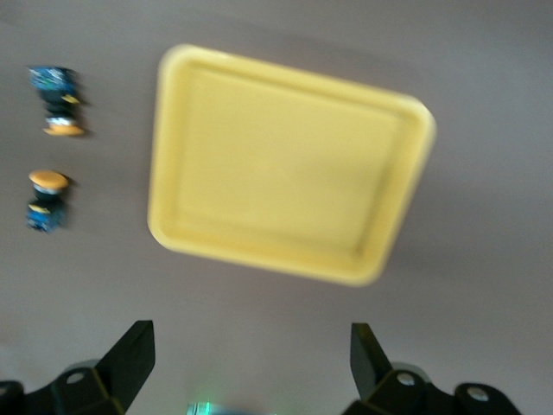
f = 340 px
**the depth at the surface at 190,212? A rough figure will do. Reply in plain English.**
The camera sees the surface at 190,212 at a depth of 48cm.

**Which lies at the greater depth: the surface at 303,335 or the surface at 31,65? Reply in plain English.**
Of the pair the surface at 303,335 and the surface at 31,65, the one farther out is the surface at 303,335.

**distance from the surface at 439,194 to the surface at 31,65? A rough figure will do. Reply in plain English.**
The actual distance between the surface at 439,194 and the surface at 31,65 is close to 56cm.

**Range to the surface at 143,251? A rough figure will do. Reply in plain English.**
The surface at 143,251 is at a depth of 50cm.

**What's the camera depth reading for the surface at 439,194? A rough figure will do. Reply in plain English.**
Looking through the camera, the surface at 439,194 is about 47cm away.

